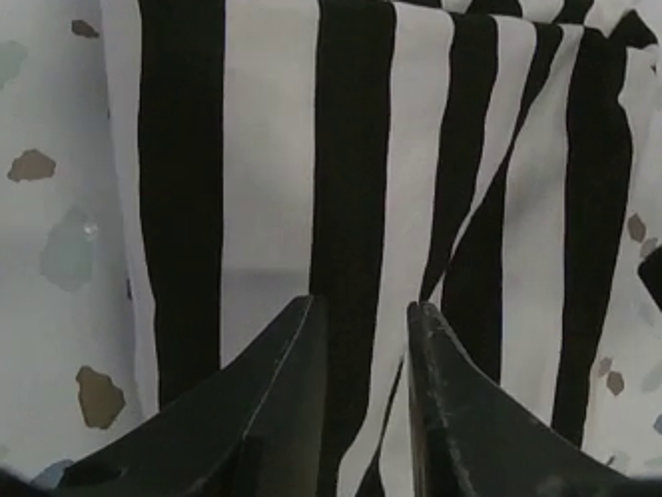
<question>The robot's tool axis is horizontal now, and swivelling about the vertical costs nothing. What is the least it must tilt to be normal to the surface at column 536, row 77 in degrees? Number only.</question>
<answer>62</answer>
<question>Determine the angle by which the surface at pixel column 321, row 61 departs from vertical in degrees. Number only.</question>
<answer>88</answer>
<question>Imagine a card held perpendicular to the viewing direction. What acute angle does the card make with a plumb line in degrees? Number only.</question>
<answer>57</answer>
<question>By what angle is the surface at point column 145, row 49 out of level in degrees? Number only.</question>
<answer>49</answer>
